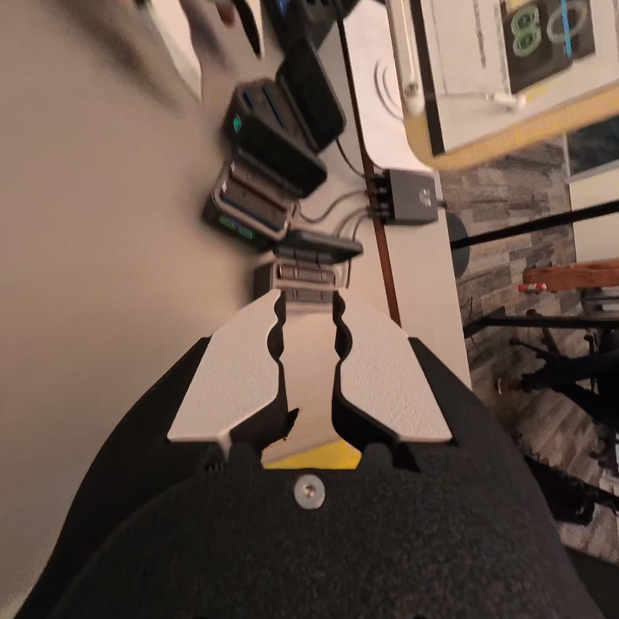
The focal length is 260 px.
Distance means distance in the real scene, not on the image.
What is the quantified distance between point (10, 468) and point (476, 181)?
7.600 feet

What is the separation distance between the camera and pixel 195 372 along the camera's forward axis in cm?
8.0

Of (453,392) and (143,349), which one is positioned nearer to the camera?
(453,392)

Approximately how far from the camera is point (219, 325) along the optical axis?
0.831 feet

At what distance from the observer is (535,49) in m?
0.209

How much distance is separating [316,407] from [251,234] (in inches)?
8.17

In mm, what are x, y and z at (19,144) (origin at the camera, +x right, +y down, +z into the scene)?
(-207, -118, 185)

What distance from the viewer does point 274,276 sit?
0.232m

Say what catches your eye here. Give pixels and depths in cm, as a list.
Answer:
- yellow bin (311, 457): 28.8 cm

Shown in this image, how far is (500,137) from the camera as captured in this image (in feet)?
0.759

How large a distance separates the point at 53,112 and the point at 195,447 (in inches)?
10.98

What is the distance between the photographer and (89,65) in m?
0.206

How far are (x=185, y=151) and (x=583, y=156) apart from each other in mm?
4417

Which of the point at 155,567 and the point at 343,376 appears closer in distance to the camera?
the point at 155,567

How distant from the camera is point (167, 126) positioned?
23.4cm

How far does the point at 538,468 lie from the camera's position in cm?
164.4

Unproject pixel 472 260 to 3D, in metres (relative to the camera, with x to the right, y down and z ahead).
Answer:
(1.095, -0.325, 1.741)

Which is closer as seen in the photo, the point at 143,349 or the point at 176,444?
the point at 176,444
